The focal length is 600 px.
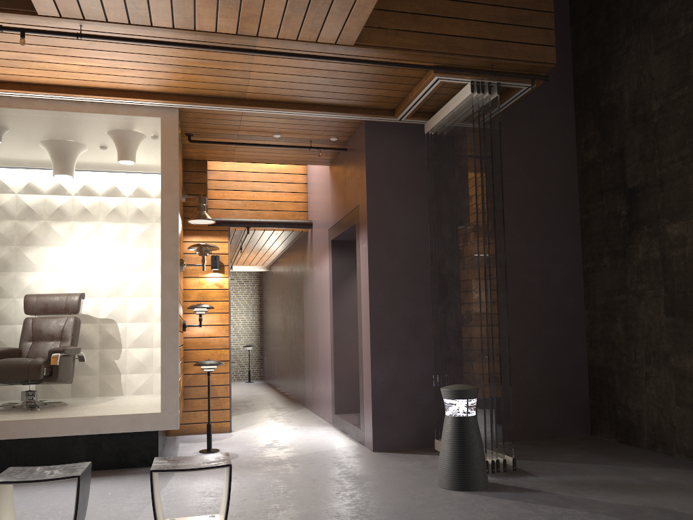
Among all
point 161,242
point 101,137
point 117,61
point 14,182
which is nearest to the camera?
point 117,61

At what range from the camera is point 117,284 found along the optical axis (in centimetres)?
643

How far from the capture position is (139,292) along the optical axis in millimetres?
6488

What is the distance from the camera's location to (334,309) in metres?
7.01

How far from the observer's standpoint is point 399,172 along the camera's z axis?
18.6 ft

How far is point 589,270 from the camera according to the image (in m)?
5.97

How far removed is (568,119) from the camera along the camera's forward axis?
6.18 m

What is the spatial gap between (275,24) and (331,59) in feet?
1.66

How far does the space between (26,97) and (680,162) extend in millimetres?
5278

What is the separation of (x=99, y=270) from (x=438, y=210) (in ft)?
12.0

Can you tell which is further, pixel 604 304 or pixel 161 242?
pixel 604 304

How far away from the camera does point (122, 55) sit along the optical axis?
13.9 feet

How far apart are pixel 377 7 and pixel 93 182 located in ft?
12.4

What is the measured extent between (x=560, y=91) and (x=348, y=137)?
224 cm

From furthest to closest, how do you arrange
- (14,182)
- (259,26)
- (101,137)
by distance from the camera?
(14,182)
(101,137)
(259,26)

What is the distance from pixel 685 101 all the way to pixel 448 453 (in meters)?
3.38

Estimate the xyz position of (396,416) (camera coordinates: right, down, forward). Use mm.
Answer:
(462, 1162, 5497)

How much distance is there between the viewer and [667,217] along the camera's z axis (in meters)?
4.99

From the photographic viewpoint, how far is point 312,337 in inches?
324

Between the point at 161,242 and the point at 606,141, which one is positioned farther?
the point at 606,141

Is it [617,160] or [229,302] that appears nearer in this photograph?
[617,160]

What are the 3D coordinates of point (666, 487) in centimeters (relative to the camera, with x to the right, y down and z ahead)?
(214, 132, 401)

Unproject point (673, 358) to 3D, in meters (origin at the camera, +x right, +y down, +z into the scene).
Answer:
(2.69, 0.56, 4.93)
